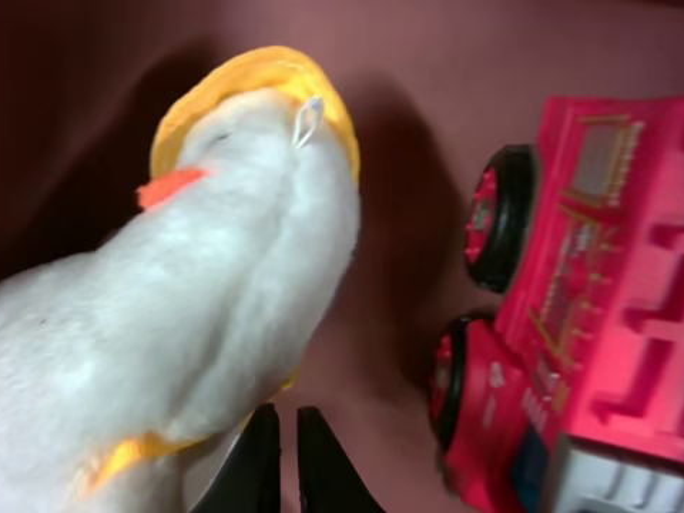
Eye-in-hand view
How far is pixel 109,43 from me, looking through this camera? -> 0.126 metres
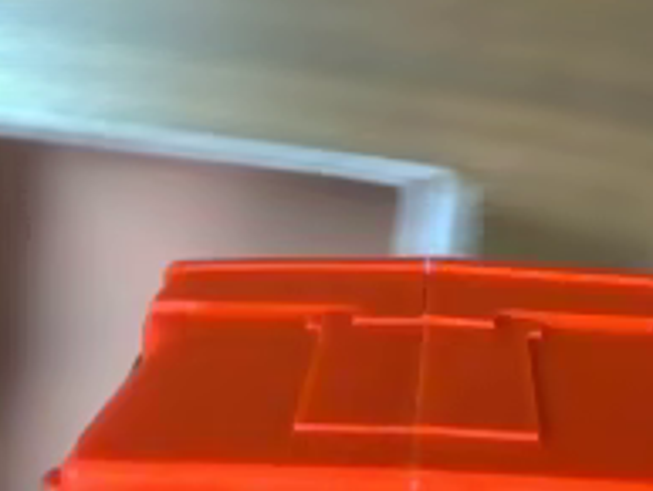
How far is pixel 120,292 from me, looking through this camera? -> 0.367 metres
